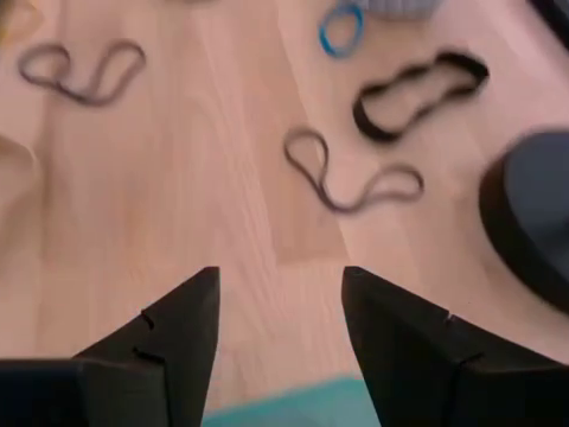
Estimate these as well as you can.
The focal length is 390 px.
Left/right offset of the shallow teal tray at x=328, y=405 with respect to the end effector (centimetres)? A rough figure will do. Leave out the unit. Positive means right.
4
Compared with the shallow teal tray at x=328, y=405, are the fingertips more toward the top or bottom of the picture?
top
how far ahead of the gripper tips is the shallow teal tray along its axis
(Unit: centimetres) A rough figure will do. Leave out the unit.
6
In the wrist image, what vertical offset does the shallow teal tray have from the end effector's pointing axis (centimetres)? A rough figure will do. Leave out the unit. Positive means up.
-11
